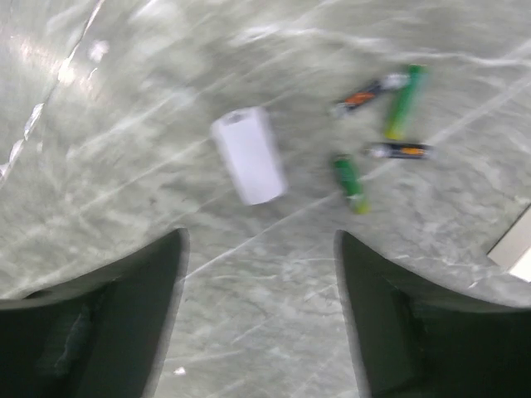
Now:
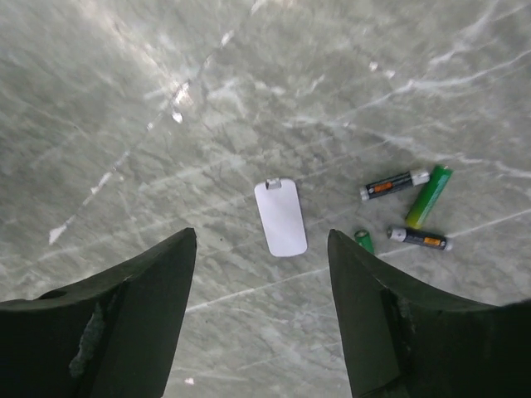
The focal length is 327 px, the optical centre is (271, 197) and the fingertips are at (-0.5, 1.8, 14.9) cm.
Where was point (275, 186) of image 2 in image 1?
[234, 121]
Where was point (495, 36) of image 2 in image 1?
out of view
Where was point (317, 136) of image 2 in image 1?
[274, 50]
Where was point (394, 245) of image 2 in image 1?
[374, 164]
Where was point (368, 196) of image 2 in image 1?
[341, 114]
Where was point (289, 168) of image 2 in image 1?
[248, 96]
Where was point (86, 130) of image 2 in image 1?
out of view
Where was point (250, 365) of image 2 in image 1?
[243, 334]
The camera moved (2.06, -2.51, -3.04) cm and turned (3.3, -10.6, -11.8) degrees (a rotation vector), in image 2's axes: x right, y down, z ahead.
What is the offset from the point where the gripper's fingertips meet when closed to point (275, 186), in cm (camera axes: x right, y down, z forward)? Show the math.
In image 1: (234, 121)
Lens distortion: small
Corrected for the turn = (234, 121) rotated by (-3.3, 10.6, 11.8) degrees = (309, 141)
Parallax in y = 141 - 186 = -45 px
Pixels from centre = 141 - 197 = -56 px
Depth = (focal length * move down - pixels from centre * move ahead) / parallax = (327 * (-2.51) - (-56) * (-3.04)) / (-45) = (-820.77 - 170.24) / (-45) = -991.01 / (-45) = 22.0 cm
Right of the camera = (x - centre x) * depth / focal length = (275 - 271) * 22.0 / 327 = 0.3 cm
Down from the camera = (y - centre y) * depth / focal length = (186 - 197) * 22.0 / 327 = -0.7 cm
From the fingertips = (right, down, depth) - fingertips = (0.3, -0.7, 22.0) - (-0.5, 1.8, 14.9) = (0.8, -2.5, 7.1) cm
Between the fingers? no
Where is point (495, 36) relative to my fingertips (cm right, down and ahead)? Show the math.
In image 1: out of view, so can't triangulate
Depth by eye ≈ 17.4 cm
Right of the camera ≈ 12.1 cm
Down from the camera ≈ -8.7 cm
From the fingertips = (right, down, depth) - fingertips = (12.1, -8.7, 17.4) - (-0.5, 1.8, 14.9) = (12.6, -10.5, 2.5) cm
Between the fingers? no
